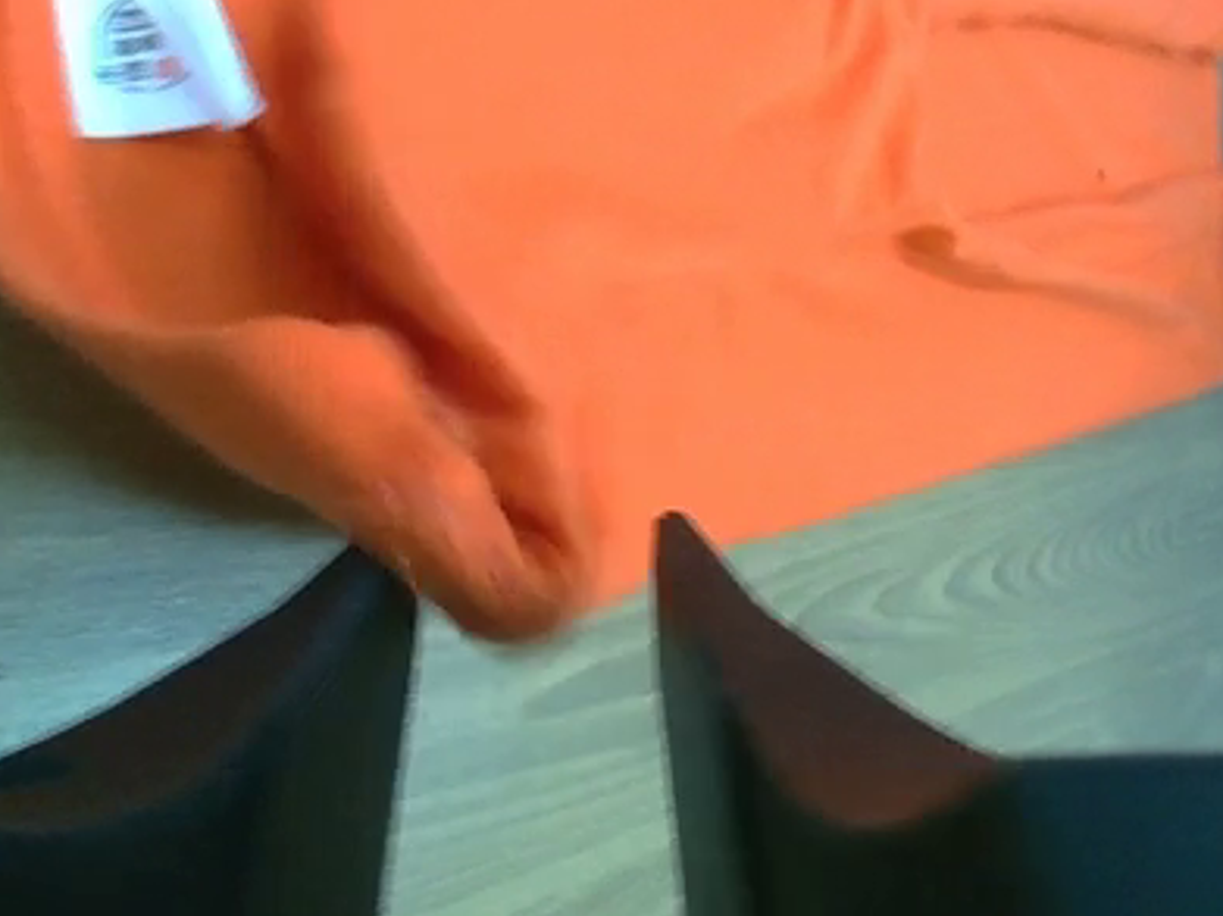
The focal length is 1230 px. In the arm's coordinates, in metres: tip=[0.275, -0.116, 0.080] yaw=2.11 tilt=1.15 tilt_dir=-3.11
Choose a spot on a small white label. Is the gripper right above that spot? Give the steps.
Small white label: pixel (151, 54)
Going straight down, the gripper lands at: (214, 498)
Gap right in the image ≈ -0.019 m
Gap up in the image ≈ 0.066 m
Image right, in the arm's axes = (cos(yaw), sin(yaw)) = (cos(2.11), sin(2.11)) = (-0.513, 0.858)
Image up, in the arm's axes = (-sin(yaw), cos(yaw)) = (-0.858, -0.513)
Move = gap right · image right + gap up · image up = -0.019 · (-0.513, 0.858) + 0.066 · (-0.858, -0.513) = (-0.047, -0.050) m
Target = tip + move = (0.275, -0.116) + (-0.047, -0.050) = (0.228, -0.166) m
Length of the move = √((-0.047)² + (-0.050)²) = 0.069 m
Lined up (within 0.02 m)? 0.069 ≥ 0.02, so no
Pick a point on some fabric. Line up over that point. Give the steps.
Fabric: pixel (736, 54)
Going straight down, the gripper lands at: (214, 498)
Gap right in the image ≈ 0.134 m
Gap up in the image ≈ 0.101 m
Image right, in the arm's axes = (cos(yaw), sin(yaw)) = (cos(2.11), sin(2.11)) = (-0.513, 0.858)
Image up, in the arm's axes = (-sin(yaw), cos(yaw)) = (-0.858, -0.513)
Move = gap right · image right + gap up · image up = 0.134 · (-0.513, 0.858) + 0.101 · (-0.858, -0.513) = (-0.155, 0.063) m
Target = tip + move = (0.275, -0.116) + (-0.155, 0.063) = (0.120, -0.053) m
Length of the move = √((-0.155)² + 0.063²) = 0.167 m
Lined up already (within 0.02 m)? 0.167 ≥ 0.02, so no
